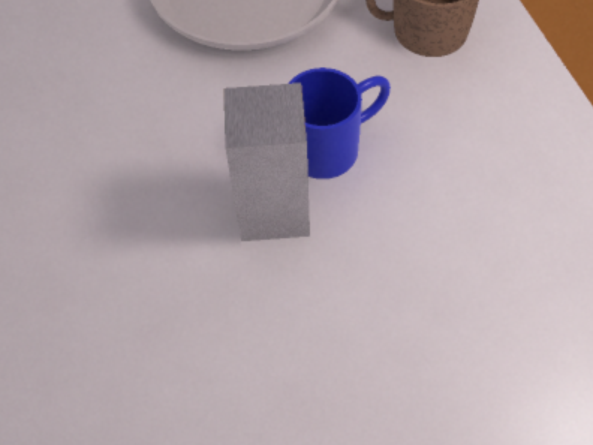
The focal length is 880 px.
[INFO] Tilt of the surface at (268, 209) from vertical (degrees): 0°
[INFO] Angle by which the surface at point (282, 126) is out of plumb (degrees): 90°
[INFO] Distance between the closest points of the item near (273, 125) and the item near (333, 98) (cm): 0.6 centimetres
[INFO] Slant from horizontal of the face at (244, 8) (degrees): 0°
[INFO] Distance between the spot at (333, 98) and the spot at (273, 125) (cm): 16.0 centimetres
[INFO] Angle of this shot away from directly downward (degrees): 32°
